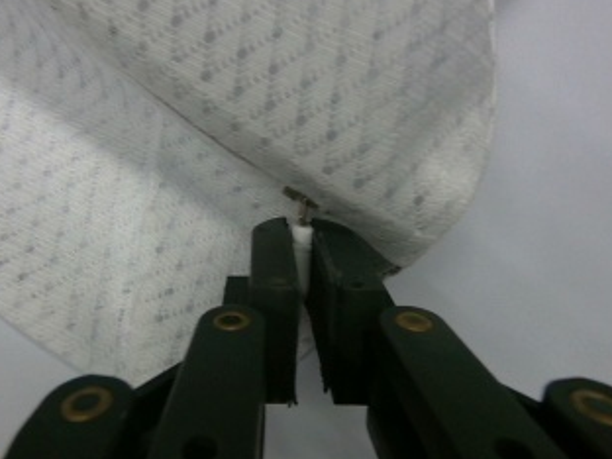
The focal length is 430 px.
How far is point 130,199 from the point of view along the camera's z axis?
106mm

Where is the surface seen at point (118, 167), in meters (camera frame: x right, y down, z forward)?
(-0.049, -0.016, 0.108)

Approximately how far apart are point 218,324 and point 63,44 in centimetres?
10.1

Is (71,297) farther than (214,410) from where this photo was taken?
Yes

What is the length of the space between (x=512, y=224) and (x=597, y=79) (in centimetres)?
5.2

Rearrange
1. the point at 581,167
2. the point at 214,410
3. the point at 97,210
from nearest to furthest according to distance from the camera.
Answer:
the point at 214,410 → the point at 97,210 → the point at 581,167

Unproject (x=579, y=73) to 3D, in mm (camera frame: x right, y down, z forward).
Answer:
(84, -48, 140)

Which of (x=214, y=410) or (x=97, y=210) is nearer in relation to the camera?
(x=214, y=410)

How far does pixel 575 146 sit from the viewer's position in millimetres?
139

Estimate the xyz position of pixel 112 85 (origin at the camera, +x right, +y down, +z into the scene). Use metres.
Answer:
(-0.053, -0.039, 0.111)

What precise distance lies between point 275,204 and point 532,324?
0.287ft

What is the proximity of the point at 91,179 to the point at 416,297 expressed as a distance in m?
0.098

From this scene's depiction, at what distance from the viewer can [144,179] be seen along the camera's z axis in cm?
10.8

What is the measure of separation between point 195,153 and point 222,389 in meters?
0.072

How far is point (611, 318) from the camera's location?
0.138 m

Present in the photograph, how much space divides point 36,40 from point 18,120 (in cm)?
2.4

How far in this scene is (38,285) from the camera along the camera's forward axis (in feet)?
0.368

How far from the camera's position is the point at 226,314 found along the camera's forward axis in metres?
0.066

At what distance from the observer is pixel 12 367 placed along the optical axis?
0.108m

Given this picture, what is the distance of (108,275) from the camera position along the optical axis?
11.2 cm

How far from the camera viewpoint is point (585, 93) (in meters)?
0.140

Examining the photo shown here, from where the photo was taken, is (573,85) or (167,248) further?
(573,85)

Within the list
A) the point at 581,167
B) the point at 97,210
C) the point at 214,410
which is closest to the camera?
the point at 214,410
